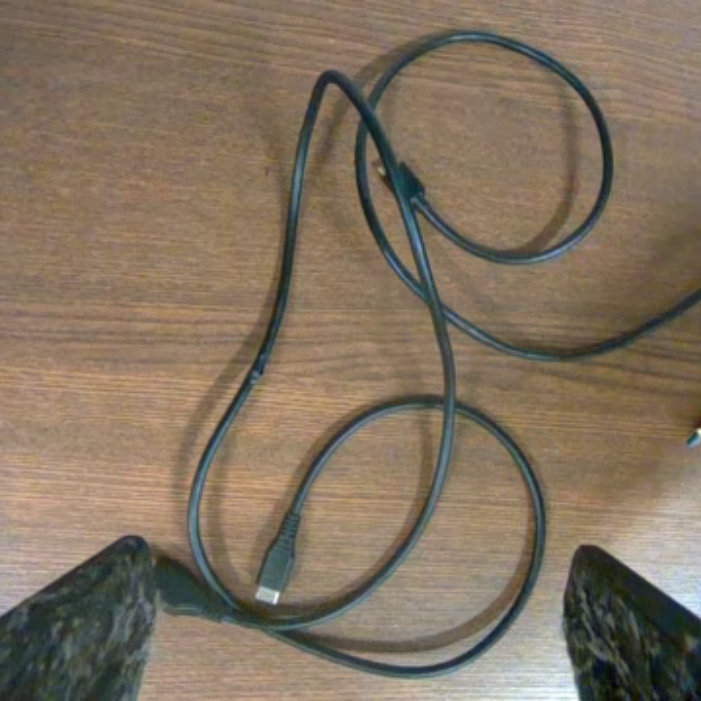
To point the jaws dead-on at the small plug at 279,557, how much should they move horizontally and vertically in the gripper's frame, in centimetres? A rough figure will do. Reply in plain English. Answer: To center the small plug at 279,557 on the tool axis, the gripper moves 5 centimetres to the left and 16 centimetres down.
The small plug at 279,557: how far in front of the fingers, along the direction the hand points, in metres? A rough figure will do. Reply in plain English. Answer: The approach-axis offset between the TCP and the small plug at 279,557 is 0.17 metres.
